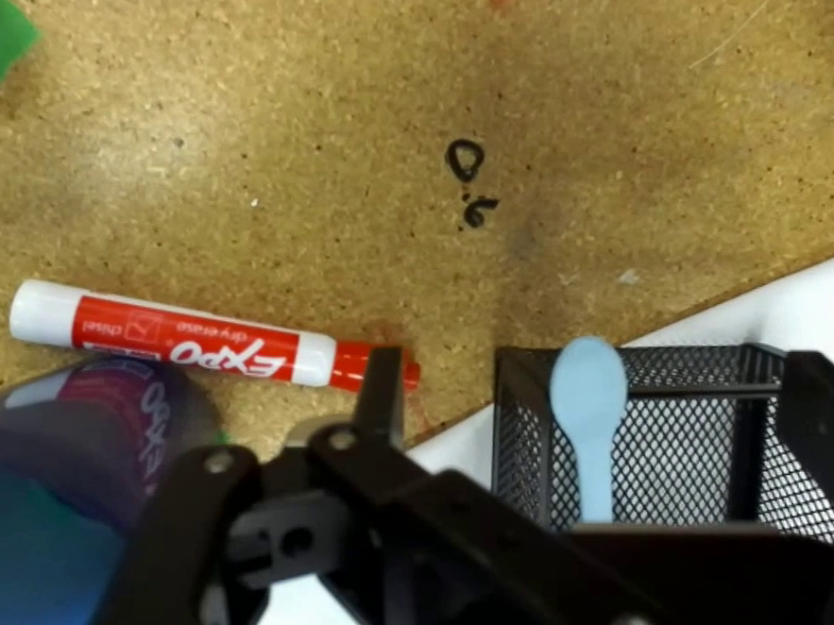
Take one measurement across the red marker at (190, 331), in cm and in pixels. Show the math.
Actual size ~ 1.6 cm
Opposite edges: (185, 364), (194, 310)
Size in pixels = sqrt((194 - 185)**2 + (364 - 310)**2) = 55 px
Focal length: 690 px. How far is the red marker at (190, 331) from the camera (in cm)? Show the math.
Distance from the camera = focal length * actual size / size in pixels = 690 * 1.6 / 55 = 20.1 cm
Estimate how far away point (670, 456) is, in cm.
25.3
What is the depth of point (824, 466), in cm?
14.1
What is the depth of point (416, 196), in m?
0.23
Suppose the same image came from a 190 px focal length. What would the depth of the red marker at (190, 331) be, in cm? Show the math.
Distance from the camera = focal length * actual size / size in pixels = 190 * 1.6 / 55 = 5.5 cm
